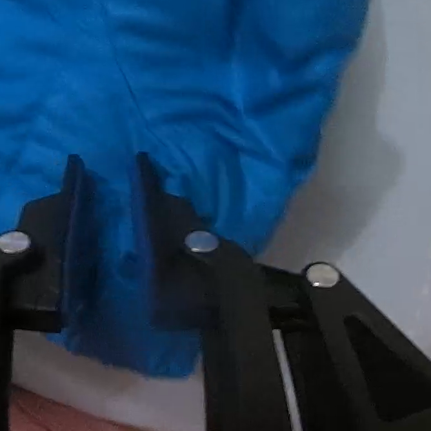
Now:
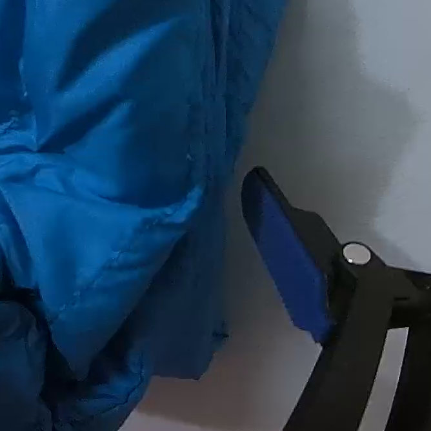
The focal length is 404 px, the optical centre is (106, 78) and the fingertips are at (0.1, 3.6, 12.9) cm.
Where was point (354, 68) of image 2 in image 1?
[373, 122]
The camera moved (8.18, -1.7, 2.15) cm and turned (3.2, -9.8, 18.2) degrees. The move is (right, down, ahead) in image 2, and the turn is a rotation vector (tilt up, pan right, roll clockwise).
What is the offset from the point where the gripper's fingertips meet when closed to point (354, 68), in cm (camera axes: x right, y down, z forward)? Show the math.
In image 1: (373, 122)
Lens distortion: too large to triangulate
Depth by eye ~ 14.1 cm
Right of the camera ~ 10.1 cm
Down from the camera ~ -0.4 cm
Offset = (right, down, depth) - fingertips = (10.1, -0.4, 14.1) - (0.1, 3.6, 12.9) = (10.0, -4.0, 1.2) cm
If I closed now, would that point be between the fingertips? no
